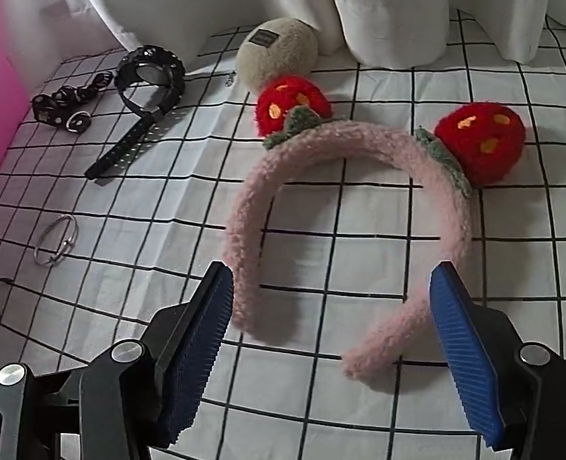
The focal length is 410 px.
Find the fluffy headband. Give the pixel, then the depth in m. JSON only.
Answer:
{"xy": [355, 140], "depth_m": 0.258}

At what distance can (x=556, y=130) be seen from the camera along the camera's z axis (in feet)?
0.815

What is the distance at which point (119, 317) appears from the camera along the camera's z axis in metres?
0.272

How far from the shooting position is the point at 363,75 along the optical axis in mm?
322

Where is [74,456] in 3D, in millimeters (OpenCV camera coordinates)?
(-146, 159, 228)

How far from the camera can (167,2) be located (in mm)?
350

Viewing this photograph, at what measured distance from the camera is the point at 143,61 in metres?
0.339

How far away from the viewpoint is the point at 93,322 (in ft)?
0.905

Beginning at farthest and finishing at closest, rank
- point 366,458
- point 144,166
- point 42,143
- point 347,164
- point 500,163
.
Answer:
point 42,143, point 144,166, point 347,164, point 500,163, point 366,458

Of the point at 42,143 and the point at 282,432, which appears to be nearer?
the point at 282,432

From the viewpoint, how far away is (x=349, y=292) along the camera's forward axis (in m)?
0.241

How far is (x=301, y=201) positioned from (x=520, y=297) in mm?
154

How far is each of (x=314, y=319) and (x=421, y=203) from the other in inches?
3.95

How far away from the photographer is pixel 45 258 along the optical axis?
320 mm

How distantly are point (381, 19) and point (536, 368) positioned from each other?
0.274 meters

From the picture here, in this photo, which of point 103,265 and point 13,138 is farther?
point 13,138

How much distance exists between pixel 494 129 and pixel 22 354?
1.264 feet

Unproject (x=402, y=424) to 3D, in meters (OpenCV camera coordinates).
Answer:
(0.060, 0.105, 0.197)
